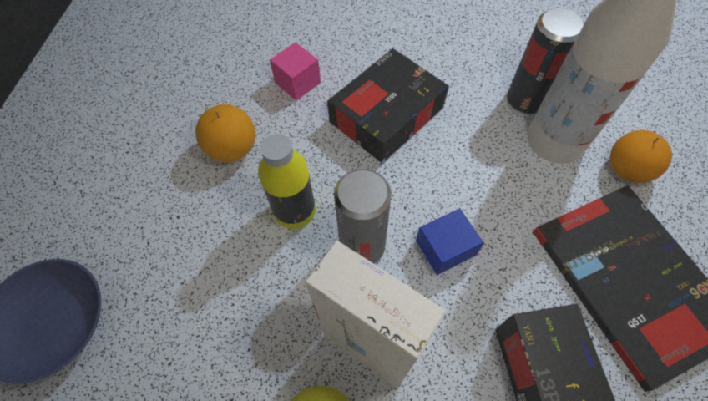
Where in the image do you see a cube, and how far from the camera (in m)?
[295,71], 0.603 m

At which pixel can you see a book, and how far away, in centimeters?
(633, 284), 49.6 centimeters

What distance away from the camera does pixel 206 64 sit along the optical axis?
67.5 centimetres

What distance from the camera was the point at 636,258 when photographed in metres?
0.509

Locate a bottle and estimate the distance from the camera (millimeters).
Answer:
[286,182], 460 millimeters

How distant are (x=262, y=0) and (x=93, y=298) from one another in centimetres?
50.9

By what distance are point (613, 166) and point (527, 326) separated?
259 mm

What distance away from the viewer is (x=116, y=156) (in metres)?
0.602

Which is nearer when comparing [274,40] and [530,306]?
[530,306]

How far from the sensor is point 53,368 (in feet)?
1.514

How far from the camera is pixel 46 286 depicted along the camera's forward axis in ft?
1.683

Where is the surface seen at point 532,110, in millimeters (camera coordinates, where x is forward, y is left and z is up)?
(612, -238, 120)

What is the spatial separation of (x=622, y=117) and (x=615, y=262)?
0.224 m

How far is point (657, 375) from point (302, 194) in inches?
15.72

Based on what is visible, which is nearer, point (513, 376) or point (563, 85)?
point (513, 376)

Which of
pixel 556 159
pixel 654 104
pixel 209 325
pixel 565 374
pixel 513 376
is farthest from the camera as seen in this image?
pixel 654 104

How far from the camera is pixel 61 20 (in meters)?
0.723

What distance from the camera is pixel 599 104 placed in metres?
0.482

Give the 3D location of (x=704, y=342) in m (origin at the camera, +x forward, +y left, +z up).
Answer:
(0.467, -0.357, -0.144)

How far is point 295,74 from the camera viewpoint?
601 mm

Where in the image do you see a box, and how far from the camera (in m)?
(371, 312), 0.311 m
